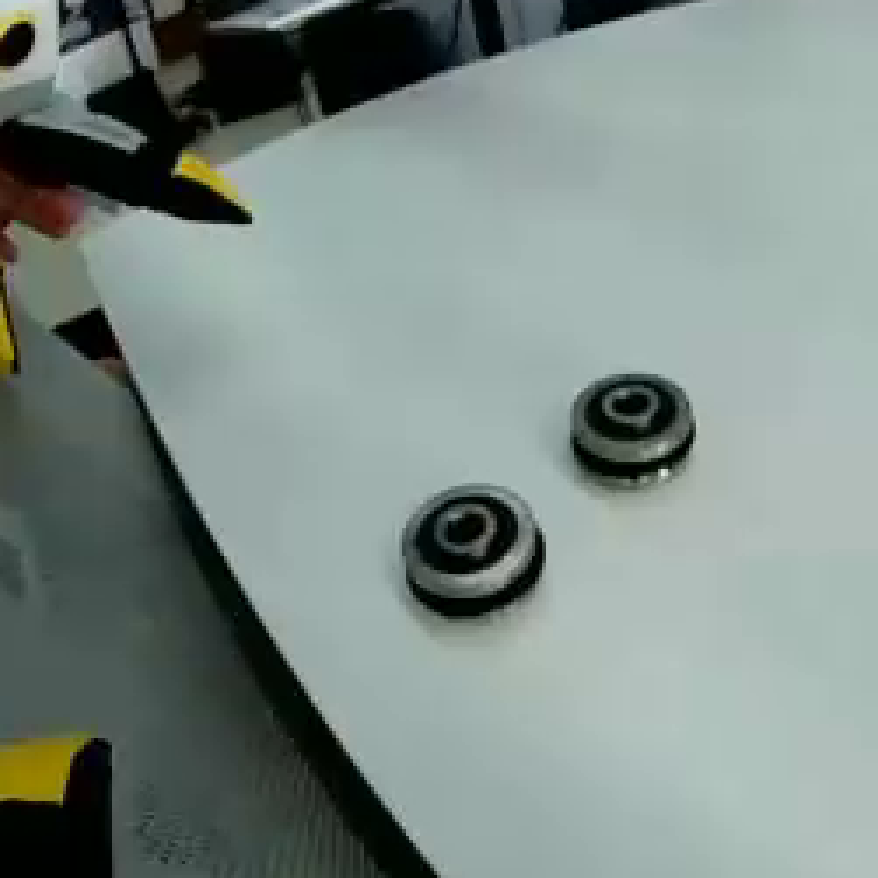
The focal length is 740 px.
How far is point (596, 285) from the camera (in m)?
0.33
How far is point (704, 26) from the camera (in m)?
0.66
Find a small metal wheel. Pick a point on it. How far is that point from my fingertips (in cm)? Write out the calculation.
Where the fingertips would meet: pixel (547, 725), depth ≈ 12.5 cm
Small metal wheel: pixel (473, 550), depth ≈ 21.4 cm
Ahead = object depth − fingertip depth = 21.4 − 12.5 = 8.9 cm
Right of the fingertips ≈ -1.9 cm
Down from the fingertips ≈ -1.4 cm
Straight-line distance = √(ahead² + right² + down²) = √(8.9² + (-1.9)² + (-1.4)²) = 9.2 cm
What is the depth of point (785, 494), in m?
0.23
